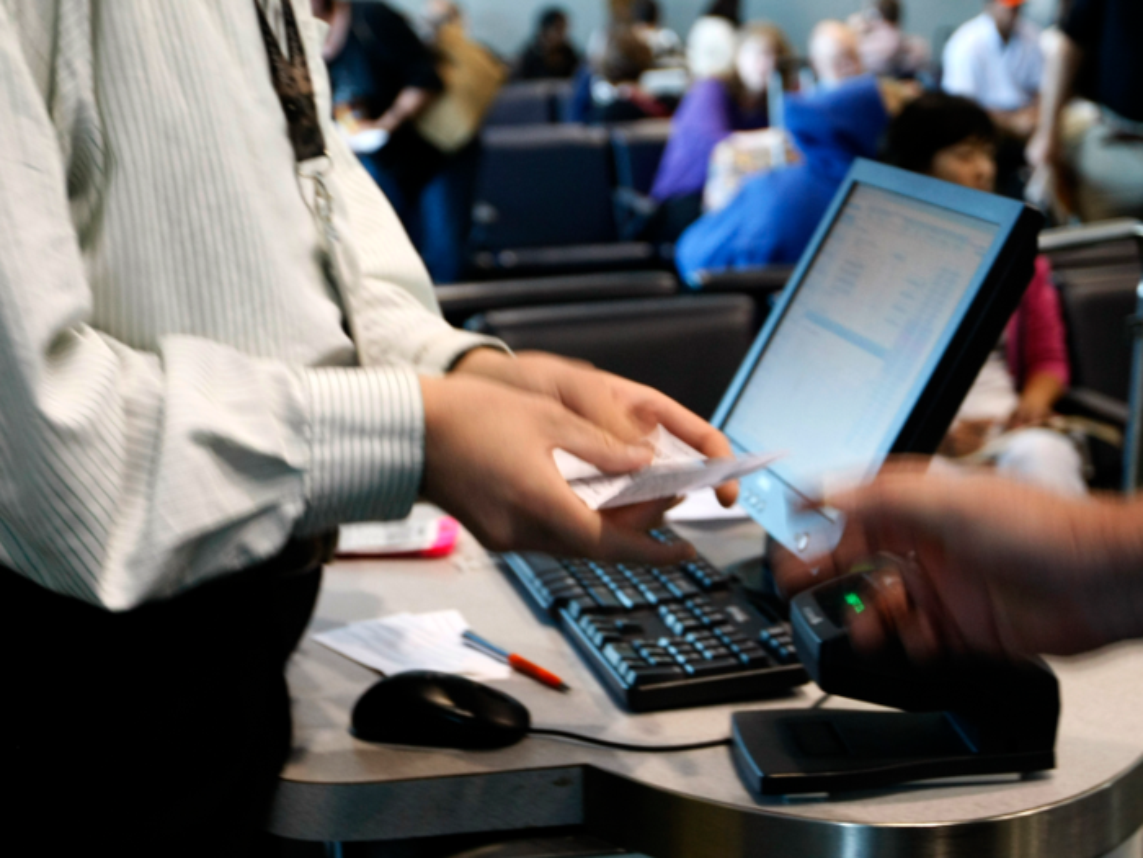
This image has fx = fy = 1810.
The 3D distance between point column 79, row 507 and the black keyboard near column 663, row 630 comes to 44.4 cm.
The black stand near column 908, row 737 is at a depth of 111.5 cm.
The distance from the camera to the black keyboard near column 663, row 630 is 124.2 cm.
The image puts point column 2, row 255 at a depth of 94.3 cm.
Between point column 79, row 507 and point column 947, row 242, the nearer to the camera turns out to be point column 79, row 507.
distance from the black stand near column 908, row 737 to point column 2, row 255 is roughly 60.3 cm
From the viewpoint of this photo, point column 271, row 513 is 99.2 cm away.
